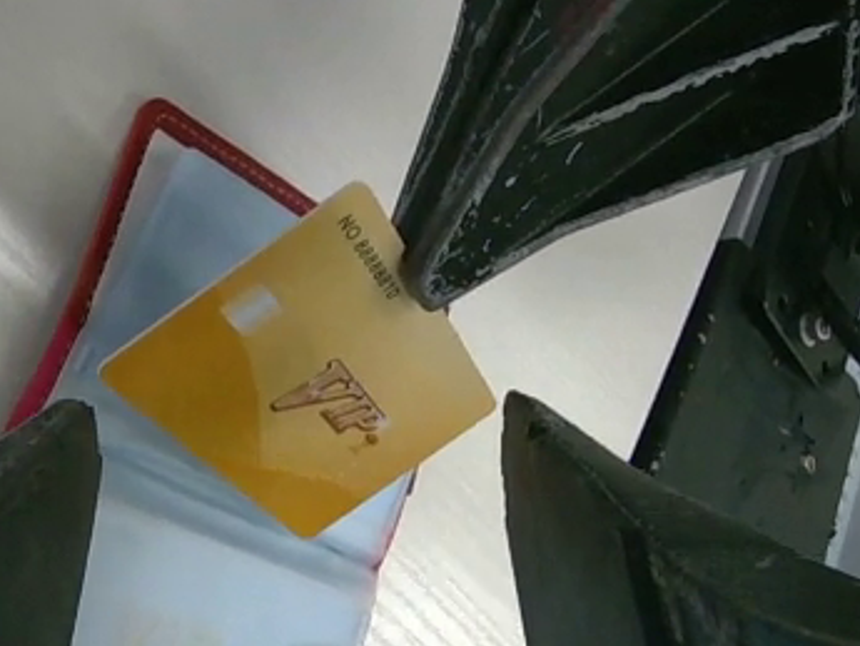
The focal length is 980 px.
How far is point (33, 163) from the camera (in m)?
0.20
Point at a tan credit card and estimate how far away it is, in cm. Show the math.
Location: (307, 377)
Edges: (198, 458), (414, 302)
Apparent size = √((414 - 198)² + (458 - 302)²) = 266 px
True size ≈ 4.9 cm
Depth = focal length · true size / apparent size = 980 · 4.9 / 266 = 18.1 cm
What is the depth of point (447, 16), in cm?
28.4
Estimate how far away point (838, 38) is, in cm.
15.2
